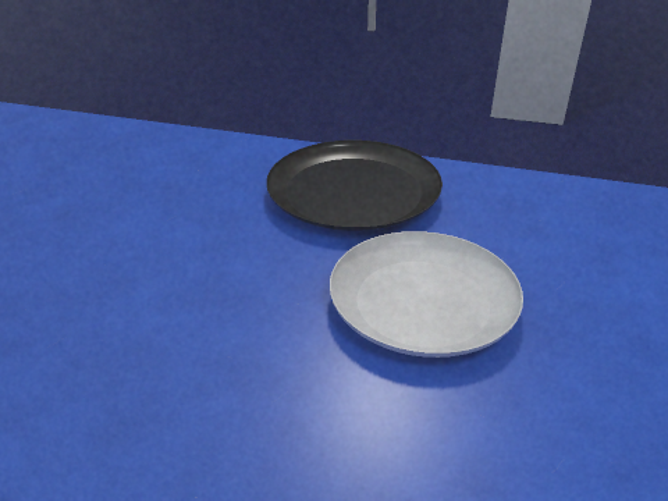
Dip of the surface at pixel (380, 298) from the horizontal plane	0°
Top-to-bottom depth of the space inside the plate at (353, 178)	1.8 centimetres
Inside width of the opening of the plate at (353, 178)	24.3 centimetres
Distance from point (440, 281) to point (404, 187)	21.3 centimetres
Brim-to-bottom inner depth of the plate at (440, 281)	2.3 centimetres
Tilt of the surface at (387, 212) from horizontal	0°
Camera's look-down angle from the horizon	36°
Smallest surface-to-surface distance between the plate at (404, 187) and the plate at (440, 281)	2.3 centimetres
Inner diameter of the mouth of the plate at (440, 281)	20.3 centimetres
